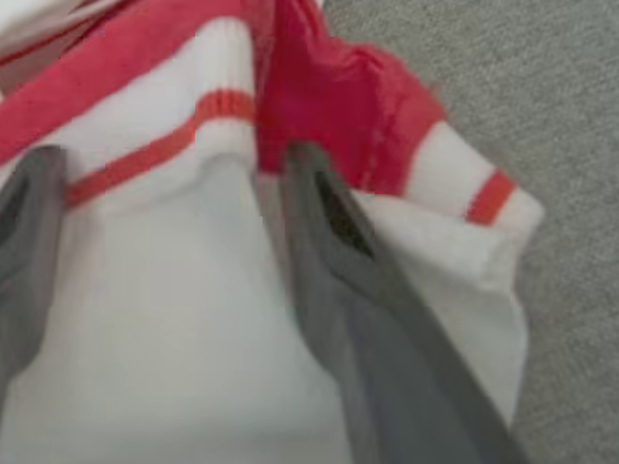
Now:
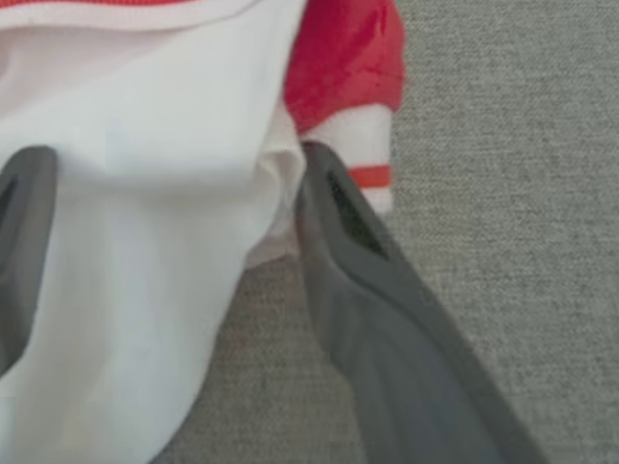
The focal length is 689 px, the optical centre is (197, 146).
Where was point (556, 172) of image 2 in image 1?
out of view
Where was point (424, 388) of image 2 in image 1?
on the gripper
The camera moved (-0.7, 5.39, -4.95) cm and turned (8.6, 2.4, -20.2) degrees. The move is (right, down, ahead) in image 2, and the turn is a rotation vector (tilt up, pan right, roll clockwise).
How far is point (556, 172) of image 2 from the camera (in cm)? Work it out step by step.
In image 1: out of view, so can't triangulate
Depth: about 15.3 cm
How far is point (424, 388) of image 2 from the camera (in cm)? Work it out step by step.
In image 1: it moves with the camera, so can't triangulate
Depth: about 7.1 cm
